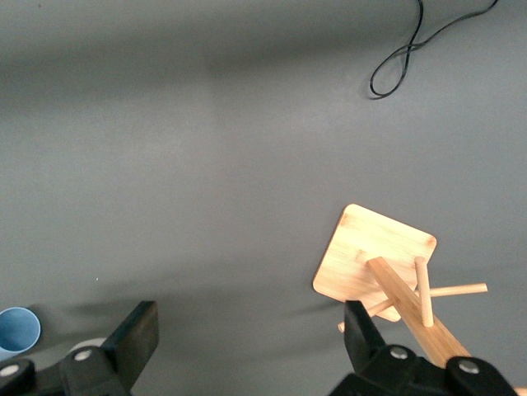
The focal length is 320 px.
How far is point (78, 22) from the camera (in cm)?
51.5
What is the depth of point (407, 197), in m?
0.521
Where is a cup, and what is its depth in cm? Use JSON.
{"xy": [16, 329], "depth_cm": 57.2}
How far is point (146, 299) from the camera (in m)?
0.570
